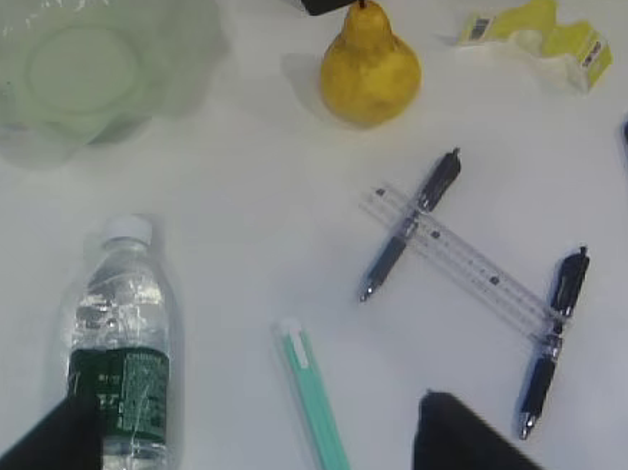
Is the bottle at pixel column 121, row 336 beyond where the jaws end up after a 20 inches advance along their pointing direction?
No.
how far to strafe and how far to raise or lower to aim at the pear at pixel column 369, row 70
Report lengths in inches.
Right: 3.3 inches, up: 0.7 inches.
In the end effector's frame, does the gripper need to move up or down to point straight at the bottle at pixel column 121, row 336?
Down.
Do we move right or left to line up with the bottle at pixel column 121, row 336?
Left.
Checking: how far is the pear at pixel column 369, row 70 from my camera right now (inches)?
Approx. 19.6 inches.
